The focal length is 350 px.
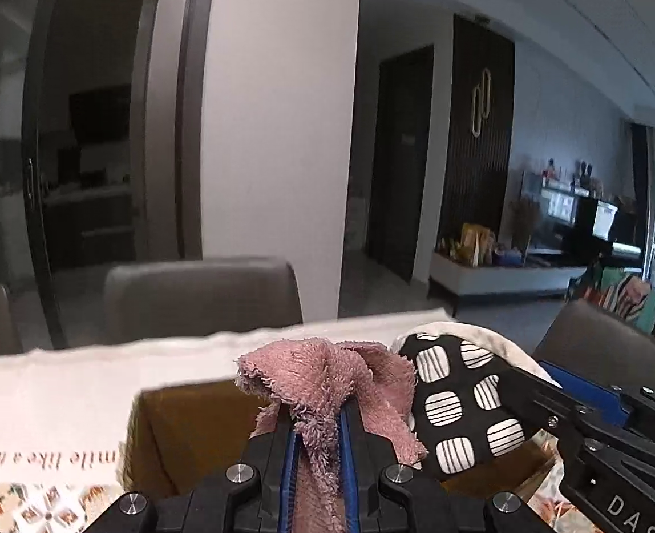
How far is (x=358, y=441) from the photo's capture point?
0.082 m

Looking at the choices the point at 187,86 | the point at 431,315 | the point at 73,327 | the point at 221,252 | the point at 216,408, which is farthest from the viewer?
the point at 73,327

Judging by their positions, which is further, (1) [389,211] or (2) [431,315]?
(1) [389,211]

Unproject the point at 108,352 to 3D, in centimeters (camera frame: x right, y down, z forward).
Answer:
(-35.4, 12.7, 47.4)

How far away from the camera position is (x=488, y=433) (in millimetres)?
128

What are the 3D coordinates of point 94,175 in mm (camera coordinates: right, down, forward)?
(-2207, -959, 2767)

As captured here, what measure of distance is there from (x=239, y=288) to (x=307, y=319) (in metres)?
0.971

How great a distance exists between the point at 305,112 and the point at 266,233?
0.503m

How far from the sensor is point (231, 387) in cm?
21.5

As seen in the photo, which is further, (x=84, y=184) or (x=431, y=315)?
(x=84, y=184)

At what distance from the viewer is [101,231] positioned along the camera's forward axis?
2.672 m

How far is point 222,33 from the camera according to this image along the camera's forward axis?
105.3cm

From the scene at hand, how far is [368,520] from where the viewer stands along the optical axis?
59 millimetres

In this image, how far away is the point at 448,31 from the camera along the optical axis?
211.6 centimetres

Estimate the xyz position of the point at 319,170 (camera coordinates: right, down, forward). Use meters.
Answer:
(-0.029, -0.380, 1.354)

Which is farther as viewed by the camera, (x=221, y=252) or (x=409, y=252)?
(x=409, y=252)

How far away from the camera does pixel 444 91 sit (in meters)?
2.308

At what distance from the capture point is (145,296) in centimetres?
54.7

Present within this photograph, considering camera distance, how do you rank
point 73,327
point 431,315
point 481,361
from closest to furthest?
point 481,361
point 431,315
point 73,327

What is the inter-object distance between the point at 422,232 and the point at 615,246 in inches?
84.97

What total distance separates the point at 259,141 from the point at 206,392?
1.180 meters

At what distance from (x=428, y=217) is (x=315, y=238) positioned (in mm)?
1509

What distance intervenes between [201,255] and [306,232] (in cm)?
42.4
